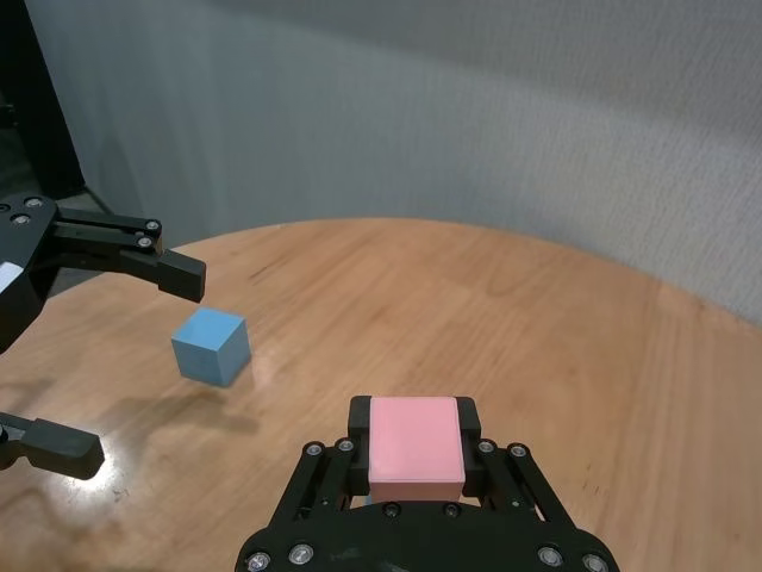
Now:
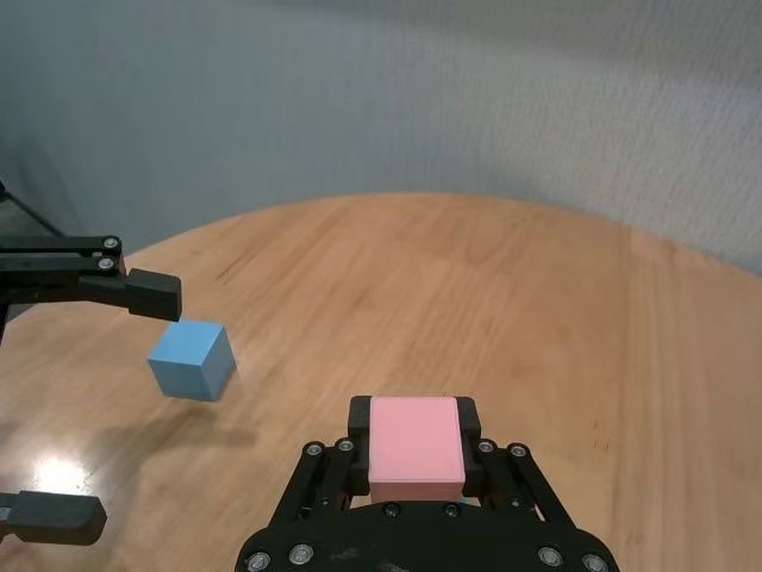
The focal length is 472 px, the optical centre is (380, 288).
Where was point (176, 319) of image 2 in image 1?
[198, 301]
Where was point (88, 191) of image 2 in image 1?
[155, 191]
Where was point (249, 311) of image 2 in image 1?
[272, 312]
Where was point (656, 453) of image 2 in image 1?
[647, 503]
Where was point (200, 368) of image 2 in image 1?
[216, 354]
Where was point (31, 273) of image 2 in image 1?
[81, 241]
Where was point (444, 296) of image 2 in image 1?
[460, 322]
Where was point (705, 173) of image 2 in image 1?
[741, 234]
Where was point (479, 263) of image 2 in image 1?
[499, 296]
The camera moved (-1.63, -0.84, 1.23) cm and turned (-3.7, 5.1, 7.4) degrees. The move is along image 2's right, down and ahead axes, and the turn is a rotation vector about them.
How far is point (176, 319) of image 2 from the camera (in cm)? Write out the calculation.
In image 1: (198, 301)
Lens distortion: small
Without the rotation = (198, 301) rotated by (3.7, -5.1, -7.4) degrees = (150, 298)
Disparity in x = 150 - 176 = -26 px
Pixels from centre = 150 - 380 = -230 px
Depth = (focal length * move right - pixels from centre * move ahead) / disparity = (472 * (-1.63) - (-230) * 1.23) / (-26) = (-769.36 - (-282.9)) / (-26) = -486.46 / (-26) = 18.7 cm
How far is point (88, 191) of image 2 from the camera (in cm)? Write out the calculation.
In image 1: (155, 191)
Lens distortion: small
Without the rotation = (155, 191) rotated by (3.7, -5.1, -7.4) degrees = (84, 188)
Disparity in x = 84 - 88 = -4 px, too small to triangulate
Depth by eye: about 123.6 cm
